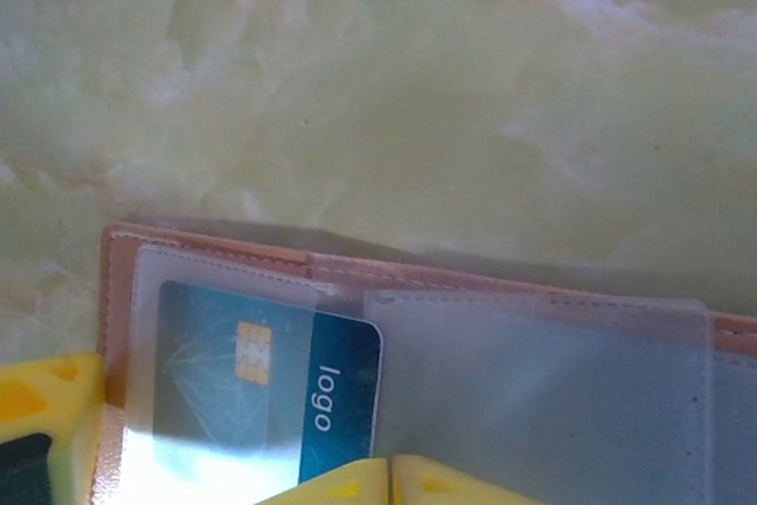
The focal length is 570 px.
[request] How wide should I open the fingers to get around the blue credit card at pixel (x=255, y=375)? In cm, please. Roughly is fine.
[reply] Around 3 cm across.
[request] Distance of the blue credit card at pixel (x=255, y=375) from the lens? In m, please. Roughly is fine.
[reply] Roughly 0.12 m from the viewpoint.
